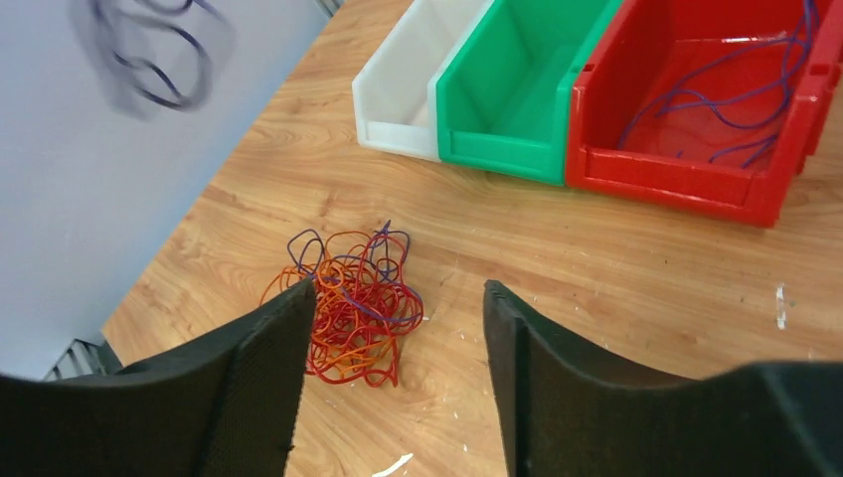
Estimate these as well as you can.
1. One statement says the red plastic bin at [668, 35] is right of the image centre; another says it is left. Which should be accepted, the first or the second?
the first
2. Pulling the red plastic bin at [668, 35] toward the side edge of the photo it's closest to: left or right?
right
